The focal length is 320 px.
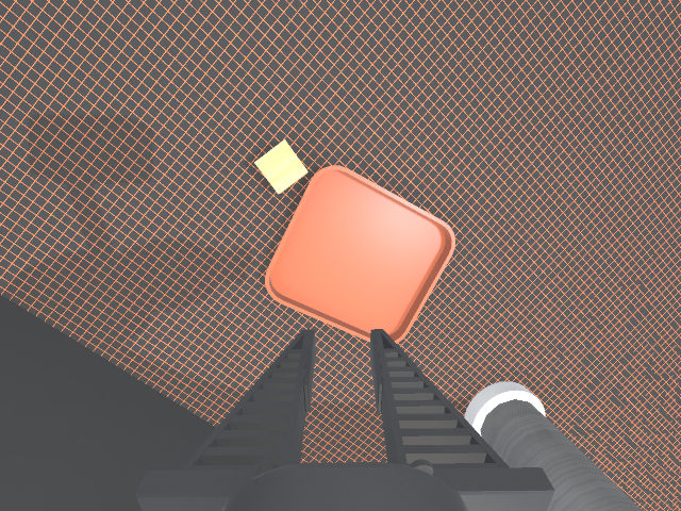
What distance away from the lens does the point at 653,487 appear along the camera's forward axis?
1.433 ft

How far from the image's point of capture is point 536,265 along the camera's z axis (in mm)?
343

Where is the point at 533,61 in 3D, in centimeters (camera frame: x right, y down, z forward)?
(18.1, -18.2, 29.9)

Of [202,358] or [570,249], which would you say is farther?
[570,249]

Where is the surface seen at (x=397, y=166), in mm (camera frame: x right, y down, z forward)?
(54, -85, 303)

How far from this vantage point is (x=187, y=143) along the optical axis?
10.85 inches

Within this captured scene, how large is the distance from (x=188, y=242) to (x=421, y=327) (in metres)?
0.25

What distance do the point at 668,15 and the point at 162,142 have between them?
0.49 metres

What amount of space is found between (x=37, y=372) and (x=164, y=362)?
15.41 inches

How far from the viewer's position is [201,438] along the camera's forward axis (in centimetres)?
64.3

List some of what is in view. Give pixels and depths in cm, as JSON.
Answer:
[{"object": "tray", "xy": [359, 256], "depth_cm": 31.3}, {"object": "cube", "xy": [281, 167], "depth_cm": 26.0}]

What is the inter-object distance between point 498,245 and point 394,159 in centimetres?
14.4

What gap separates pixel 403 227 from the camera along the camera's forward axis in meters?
0.31

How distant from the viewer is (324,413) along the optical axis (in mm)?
348

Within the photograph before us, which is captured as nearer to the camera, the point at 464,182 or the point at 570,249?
the point at 464,182

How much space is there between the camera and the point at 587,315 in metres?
0.36

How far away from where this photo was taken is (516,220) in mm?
330

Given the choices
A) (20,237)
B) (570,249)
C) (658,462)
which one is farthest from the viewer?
(658,462)
